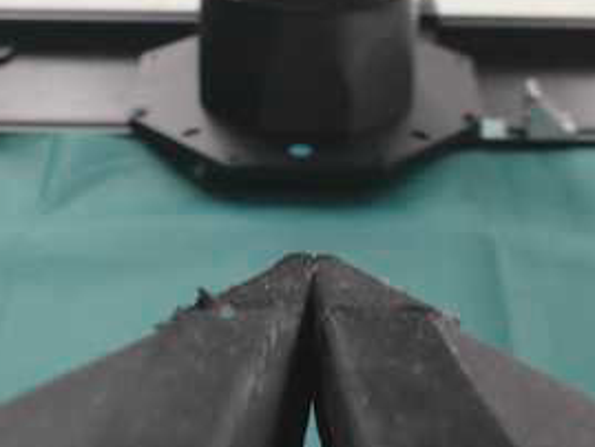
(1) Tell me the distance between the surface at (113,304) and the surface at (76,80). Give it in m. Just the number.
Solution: 0.216
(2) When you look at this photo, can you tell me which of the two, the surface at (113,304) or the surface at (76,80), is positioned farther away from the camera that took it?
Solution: surface at (76,80)
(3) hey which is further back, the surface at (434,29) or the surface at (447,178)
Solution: surface at (434,29)
